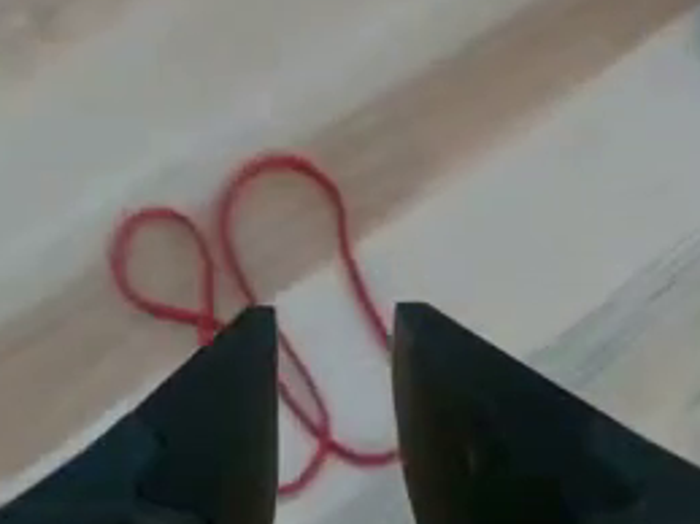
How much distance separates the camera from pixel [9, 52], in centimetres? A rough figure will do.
22 centimetres
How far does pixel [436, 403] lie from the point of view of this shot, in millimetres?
87 millimetres
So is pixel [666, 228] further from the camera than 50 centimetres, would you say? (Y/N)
N
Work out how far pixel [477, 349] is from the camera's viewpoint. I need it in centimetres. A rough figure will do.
9 centimetres
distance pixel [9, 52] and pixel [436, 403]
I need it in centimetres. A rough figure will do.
18 centimetres
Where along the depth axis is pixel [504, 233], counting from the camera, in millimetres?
202 millimetres
